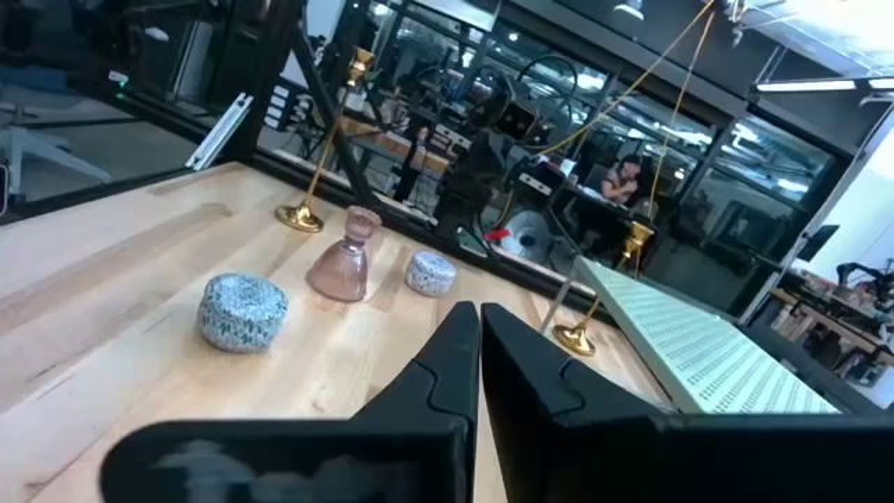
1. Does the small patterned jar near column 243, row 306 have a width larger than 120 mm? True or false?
false
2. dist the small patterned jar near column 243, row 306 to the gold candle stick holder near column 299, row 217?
308 mm or so.
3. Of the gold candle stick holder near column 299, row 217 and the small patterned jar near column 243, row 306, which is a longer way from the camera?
The gold candle stick holder is further.
